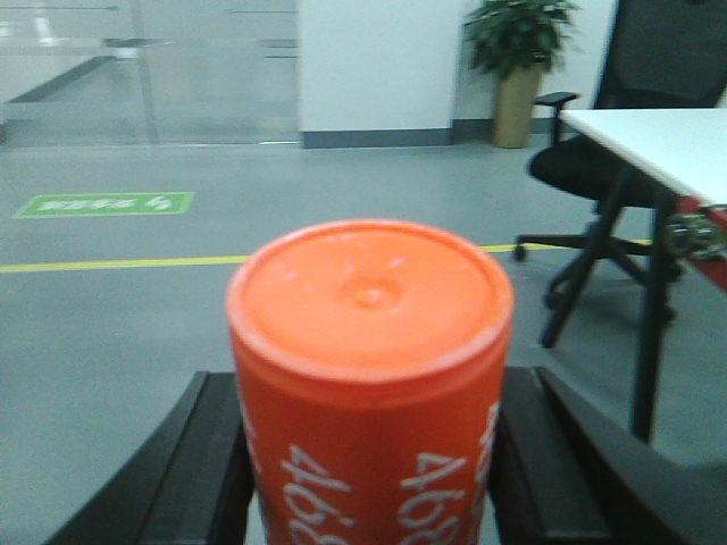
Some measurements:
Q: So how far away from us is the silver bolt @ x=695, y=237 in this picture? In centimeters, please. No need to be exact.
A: 76 cm.
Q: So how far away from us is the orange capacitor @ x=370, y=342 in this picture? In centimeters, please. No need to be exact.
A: 8 cm.
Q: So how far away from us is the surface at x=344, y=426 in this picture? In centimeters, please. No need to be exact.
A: 8 cm.
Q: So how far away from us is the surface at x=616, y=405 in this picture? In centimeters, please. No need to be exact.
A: 155 cm.
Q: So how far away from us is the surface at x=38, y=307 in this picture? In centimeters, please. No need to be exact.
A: 191 cm.
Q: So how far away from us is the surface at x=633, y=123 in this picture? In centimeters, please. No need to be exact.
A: 139 cm.
